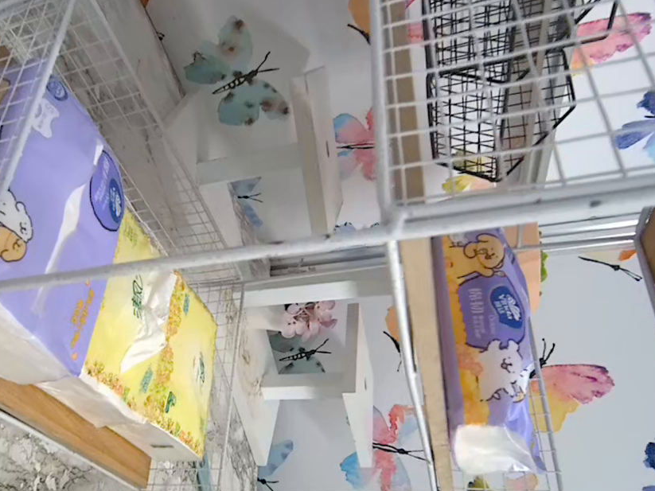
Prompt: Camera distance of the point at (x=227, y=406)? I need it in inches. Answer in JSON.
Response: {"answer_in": 25.4}

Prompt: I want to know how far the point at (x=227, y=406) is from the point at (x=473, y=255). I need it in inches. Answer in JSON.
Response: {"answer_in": 15.3}

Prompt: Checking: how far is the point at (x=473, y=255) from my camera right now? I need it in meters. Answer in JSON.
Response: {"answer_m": 0.373}

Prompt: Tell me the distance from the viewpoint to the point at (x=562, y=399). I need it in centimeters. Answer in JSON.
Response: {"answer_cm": 82.9}

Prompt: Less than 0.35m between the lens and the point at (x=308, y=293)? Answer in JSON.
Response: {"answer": false}

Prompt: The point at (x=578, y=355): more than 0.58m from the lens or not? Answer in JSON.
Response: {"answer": true}

